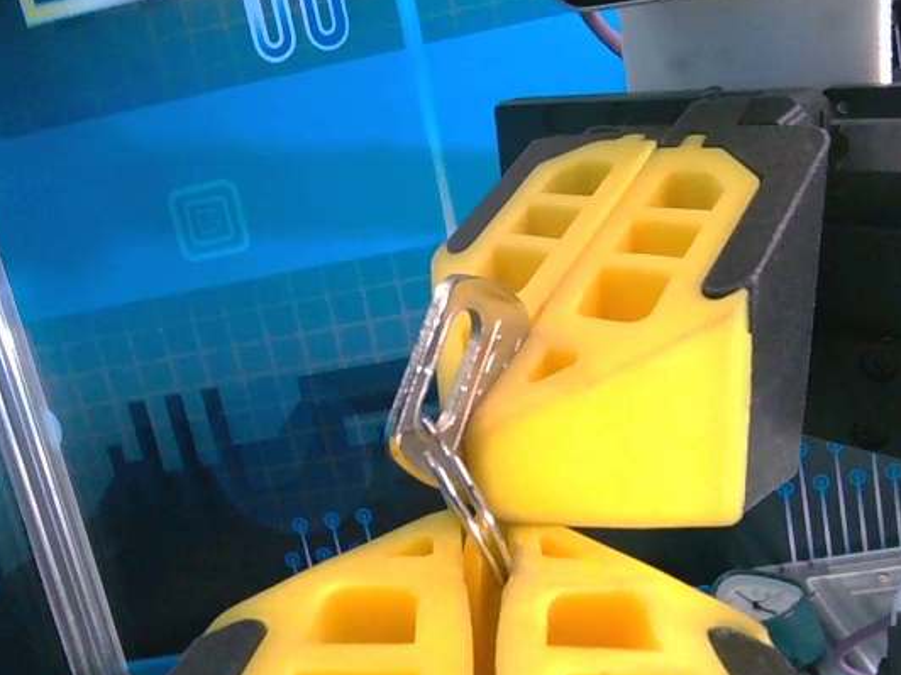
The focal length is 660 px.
Figure out the three-component gripper-frame offset to the keys at pixel (471,504). Give it in metres. -> 0.001 left / 0.016 up / 0.007 back
